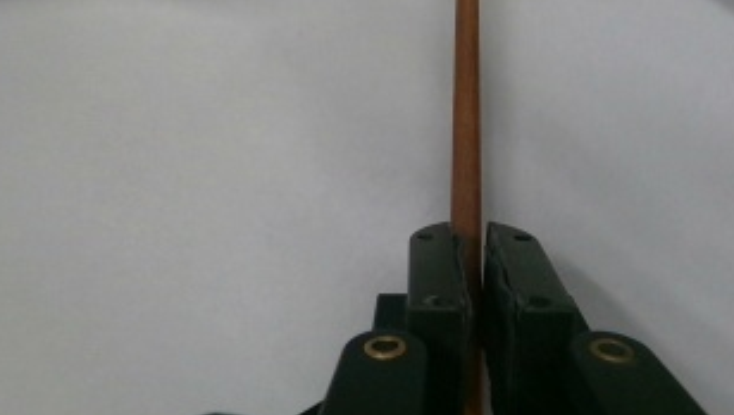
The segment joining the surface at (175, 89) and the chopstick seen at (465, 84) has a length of 8 cm.
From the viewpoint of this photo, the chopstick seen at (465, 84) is 13 cm away.
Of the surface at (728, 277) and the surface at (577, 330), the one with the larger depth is the surface at (728, 277).
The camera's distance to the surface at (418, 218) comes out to 12 cm.
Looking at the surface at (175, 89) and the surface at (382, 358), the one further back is the surface at (175, 89).
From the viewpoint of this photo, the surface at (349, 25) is 14 cm away.
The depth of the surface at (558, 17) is 14 cm.
